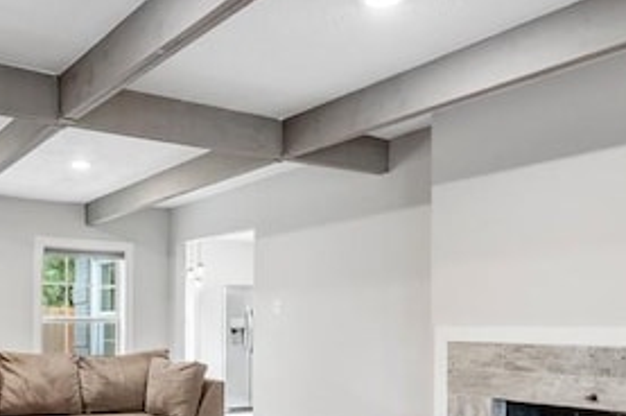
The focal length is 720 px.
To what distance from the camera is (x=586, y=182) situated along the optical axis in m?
3.84

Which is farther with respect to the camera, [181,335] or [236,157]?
[181,335]

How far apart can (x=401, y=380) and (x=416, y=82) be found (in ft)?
6.92

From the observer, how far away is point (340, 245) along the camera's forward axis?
562cm

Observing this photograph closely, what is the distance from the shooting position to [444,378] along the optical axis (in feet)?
14.2

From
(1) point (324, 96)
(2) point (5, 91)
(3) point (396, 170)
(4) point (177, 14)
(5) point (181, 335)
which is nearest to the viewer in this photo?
(4) point (177, 14)

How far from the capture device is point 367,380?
5238 mm

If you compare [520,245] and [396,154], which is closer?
[520,245]

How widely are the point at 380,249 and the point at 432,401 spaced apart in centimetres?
117

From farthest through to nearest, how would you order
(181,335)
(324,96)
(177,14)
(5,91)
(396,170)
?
1. (181,335)
2. (396,170)
3. (324,96)
4. (5,91)
5. (177,14)

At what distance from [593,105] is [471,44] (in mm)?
710

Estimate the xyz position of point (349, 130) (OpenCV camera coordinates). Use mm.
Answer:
(188, -428, 4326)

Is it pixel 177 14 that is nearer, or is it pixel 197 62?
pixel 177 14

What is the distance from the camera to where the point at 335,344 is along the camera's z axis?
555 centimetres

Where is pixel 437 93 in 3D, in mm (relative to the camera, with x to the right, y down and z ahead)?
(591, -540, 3802)

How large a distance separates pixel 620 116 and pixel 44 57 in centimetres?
280

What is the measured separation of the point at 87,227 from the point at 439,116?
168 inches

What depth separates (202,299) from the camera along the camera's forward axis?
9674 millimetres

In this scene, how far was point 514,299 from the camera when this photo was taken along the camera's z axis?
406 centimetres

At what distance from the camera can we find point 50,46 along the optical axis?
347 centimetres

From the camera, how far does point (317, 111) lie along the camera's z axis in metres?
4.53

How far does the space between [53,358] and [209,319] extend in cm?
453

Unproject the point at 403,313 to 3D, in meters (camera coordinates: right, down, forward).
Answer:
(0.61, 0.74, 5.05)
